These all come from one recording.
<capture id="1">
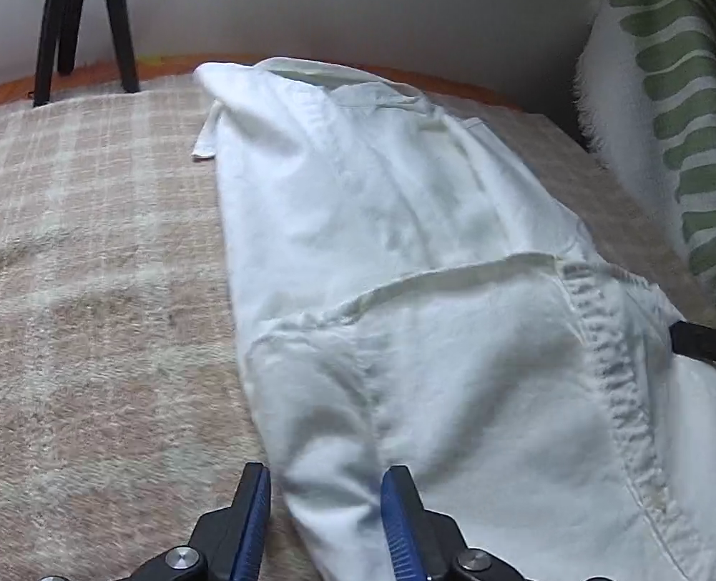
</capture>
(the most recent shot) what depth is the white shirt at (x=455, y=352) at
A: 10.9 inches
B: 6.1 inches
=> B
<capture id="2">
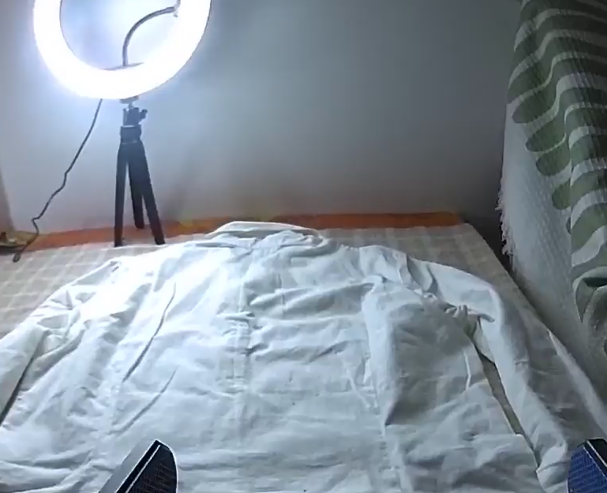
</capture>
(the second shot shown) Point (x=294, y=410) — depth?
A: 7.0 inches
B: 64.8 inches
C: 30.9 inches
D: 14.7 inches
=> D
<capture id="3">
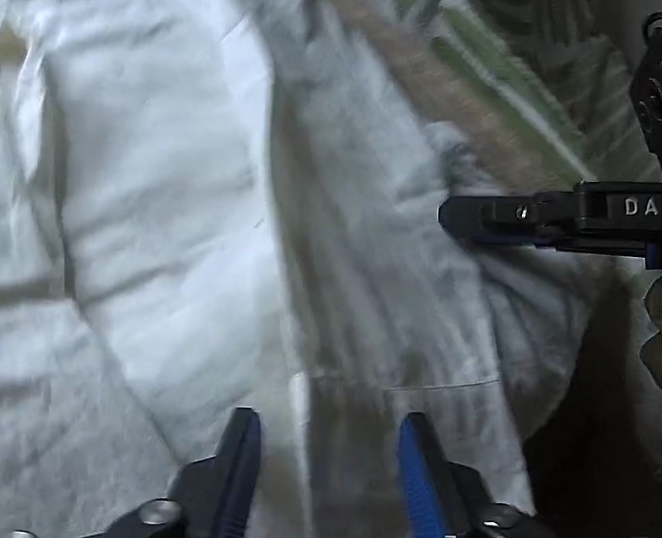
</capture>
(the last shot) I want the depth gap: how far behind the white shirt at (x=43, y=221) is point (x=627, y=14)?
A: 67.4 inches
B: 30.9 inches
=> B
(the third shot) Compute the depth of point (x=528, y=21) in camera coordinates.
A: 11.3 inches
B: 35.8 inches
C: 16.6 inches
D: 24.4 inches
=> D
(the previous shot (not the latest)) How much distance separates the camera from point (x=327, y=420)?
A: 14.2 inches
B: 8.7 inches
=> A
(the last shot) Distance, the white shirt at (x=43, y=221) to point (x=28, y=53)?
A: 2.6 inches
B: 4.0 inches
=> B
